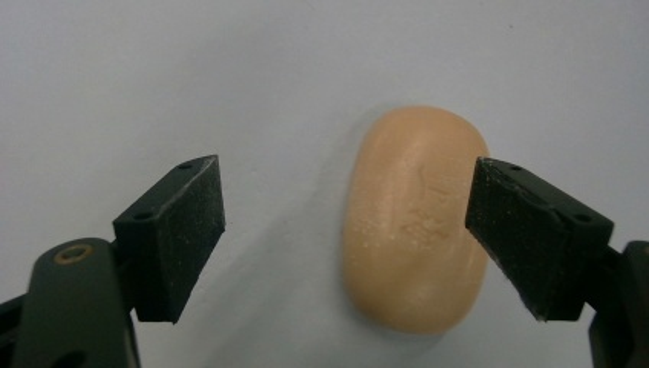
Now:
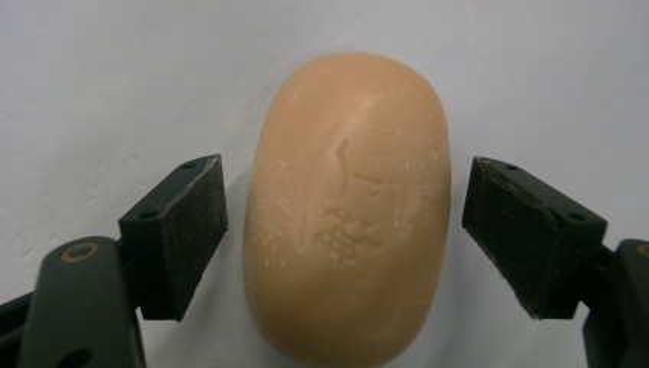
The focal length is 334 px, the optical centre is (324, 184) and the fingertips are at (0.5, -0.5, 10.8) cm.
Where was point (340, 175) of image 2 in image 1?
[419, 187]
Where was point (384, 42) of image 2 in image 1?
[441, 99]
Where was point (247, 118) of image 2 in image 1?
[340, 147]
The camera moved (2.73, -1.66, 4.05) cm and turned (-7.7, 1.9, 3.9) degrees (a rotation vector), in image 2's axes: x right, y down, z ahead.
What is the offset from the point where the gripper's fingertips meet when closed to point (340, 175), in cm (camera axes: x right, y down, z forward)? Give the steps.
In image 1: (419, 187)
Lens distortion: small
Without the rotation = (419, 187) rotated by (7.7, -1.9, -3.9) degrees = (406, 136)
Parallax in x = 406 − 340 = 66 px
Pixels from centre = 406 − 324 = 82 px
Depth = (focal length × move right − pixels from centre × move ahead) / parallax = (334 × 2.73 − 82 × 4.05) / 66 = (911.82 − 332.1) / 66 = 579.72 / 66 = 8.8 cm
Right of the camera = (x − centre x) × depth / focal length = (340 − 324) × 8.8 / 334 = 0.4 cm
Down from the camera = (y − centre y) × depth / focal length = (175 − 184) × 8.8 / 334 = -0.2 cm
Offset = (right, down, depth) − fingertips = (0.4, -0.2, 8.8) − (0.5, -0.5, 10.8) = (-0.1, 0.3, -2.0) cm
Between the fingers? yes
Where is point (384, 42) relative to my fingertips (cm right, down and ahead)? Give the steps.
In image 1: (441, 99)
Lens distortion: small
Without the rotation = (441, 99) rotated by (7.7, -1.9, -3.9) degrees = (426, 43)
Parallax in x = 426 − 384 = 42 px
Pixels from centre = 426 − 324 = 102 px
Depth = (focal length × move right − pixels from centre × move ahead) / parallax = (334 × 2.73 − 102 × 4.05) / 42 = (911.82 − 413.1) / 42 = 498.72 / 42 = 11.9 cm
Right of the camera = (x − centre x) × depth / focal length = (384 − 324) × 11.9 / 334 = 2.1 cm
Down from the camera = (y − centre y) × depth / focal length = (42 − 184) × 11.9 / 334 = -5.1 cm
Offset = (right, down, depth) − fingertips = (2.1, -5.1, 11.9) − (0.5, -0.5, 10.8) = (1.6, -4.6, 1.1) cm
Between the fingers? no
